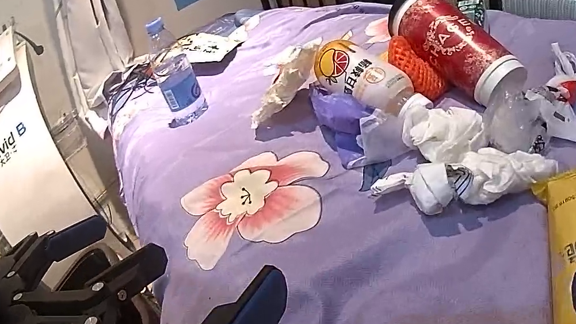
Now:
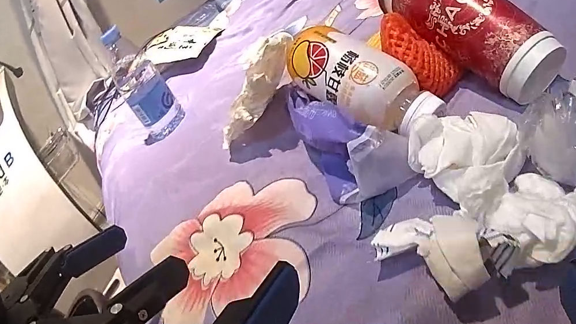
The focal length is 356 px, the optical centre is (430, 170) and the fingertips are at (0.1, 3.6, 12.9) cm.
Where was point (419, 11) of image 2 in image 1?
[419, 36]
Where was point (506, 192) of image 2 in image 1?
[468, 151]
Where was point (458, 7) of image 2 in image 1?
[448, 35]
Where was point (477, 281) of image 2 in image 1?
[445, 196]
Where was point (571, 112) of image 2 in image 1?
[516, 102]
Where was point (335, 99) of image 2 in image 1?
[351, 92]
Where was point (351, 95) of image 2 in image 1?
[364, 90]
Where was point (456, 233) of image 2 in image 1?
[431, 166]
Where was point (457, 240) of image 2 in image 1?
[432, 168]
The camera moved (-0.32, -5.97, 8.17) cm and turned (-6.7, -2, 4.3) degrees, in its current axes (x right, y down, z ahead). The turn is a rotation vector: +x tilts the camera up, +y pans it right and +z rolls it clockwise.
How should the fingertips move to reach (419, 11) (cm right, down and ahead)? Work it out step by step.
Match in image 1: (419, 36)
Lens distortion: too large to triangulate
Depth by eye ≈ 28.5 cm
Right of the camera ≈ -0.9 cm
Down from the camera ≈ -13.8 cm
From the fingertips = (right, down, depth) - fingertips = (-0.9, -13.8, 28.5) - (0.1, 3.6, 12.9) = (-1.0, -17.4, 15.6) cm
Between the fingers? no
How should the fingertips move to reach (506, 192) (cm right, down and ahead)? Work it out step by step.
Match in image 1: (468, 151)
Lens distortion: small
Without the rotation = (468, 151) rotated by (6.7, 2, -4.3) degrees = (478, 105)
Disparity in y = 105 - 192 = -87 px
Pixels from centre = 105 - 170 = -65 px
Depth = (focal length * move down - pixels from centre * move ahead) / disparity = (356 * (-5.97) - (-65) * 8.17) / (-87) = (-2125.32 - (-531.05)) / (-87) = -1594.27 / (-87) = 18.3 cm
Right of the camera = (x - centre x) * depth / focal length = (506 - 430) * 18.3 / 356 = 3.9 cm
Down from the camera = (y - centre y) * depth / focal length = (192 - 170) * 18.3 / 356 = 1.1 cm
From the fingertips = (right, down, depth) - fingertips = (3.9, 1.1, 18.3) - (0.1, 3.6, 12.9) = (3.8, -2.5, 5.4) cm
Between the fingers? no
